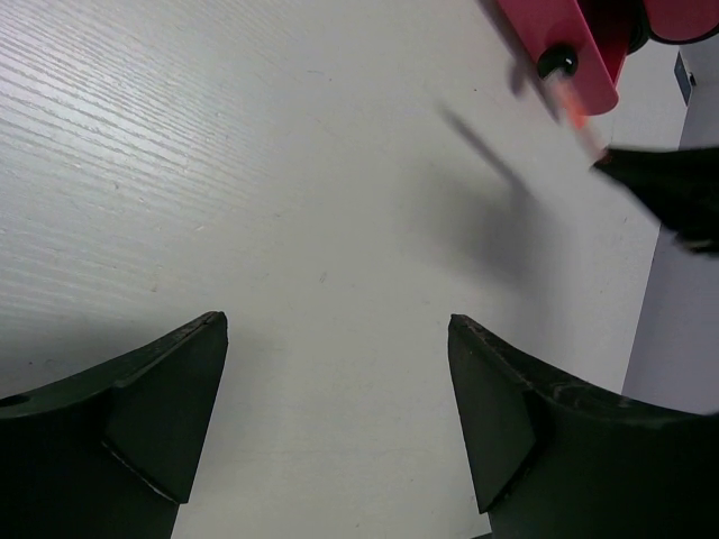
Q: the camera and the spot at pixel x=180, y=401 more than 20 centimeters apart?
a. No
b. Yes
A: a
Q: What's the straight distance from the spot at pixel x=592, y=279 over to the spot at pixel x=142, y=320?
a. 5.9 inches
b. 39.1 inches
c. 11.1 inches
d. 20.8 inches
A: d
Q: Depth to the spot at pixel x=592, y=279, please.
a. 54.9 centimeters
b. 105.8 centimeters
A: a
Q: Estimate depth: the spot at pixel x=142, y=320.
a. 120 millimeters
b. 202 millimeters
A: b
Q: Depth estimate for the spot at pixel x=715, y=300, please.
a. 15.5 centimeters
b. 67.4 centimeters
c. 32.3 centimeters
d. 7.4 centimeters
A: b
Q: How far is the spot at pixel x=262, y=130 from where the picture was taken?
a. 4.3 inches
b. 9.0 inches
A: b
